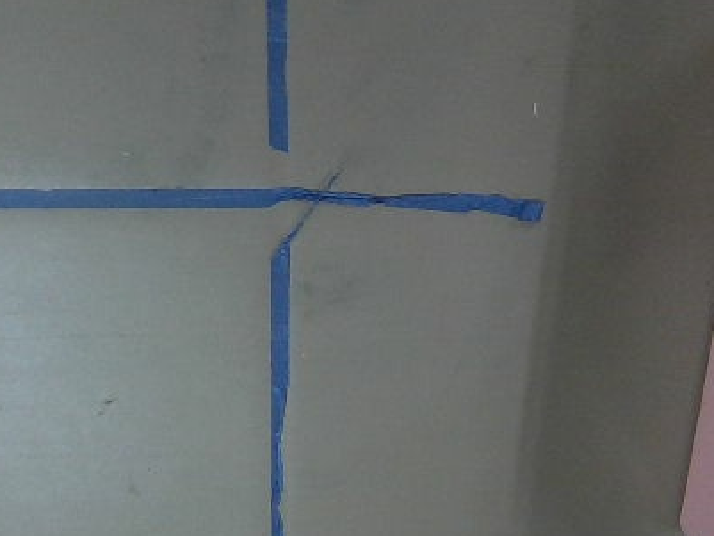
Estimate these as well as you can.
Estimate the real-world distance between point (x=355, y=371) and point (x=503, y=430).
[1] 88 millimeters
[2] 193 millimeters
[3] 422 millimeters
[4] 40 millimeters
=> [1] 88 millimeters
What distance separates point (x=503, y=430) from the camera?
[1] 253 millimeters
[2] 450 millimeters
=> [2] 450 millimeters
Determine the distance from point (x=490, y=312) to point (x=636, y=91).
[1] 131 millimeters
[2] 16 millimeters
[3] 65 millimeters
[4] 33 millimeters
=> [1] 131 millimeters
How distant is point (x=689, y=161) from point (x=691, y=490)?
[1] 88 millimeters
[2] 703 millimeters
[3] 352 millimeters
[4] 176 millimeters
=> [4] 176 millimeters
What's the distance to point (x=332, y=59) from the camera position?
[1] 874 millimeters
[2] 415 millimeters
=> [2] 415 millimeters
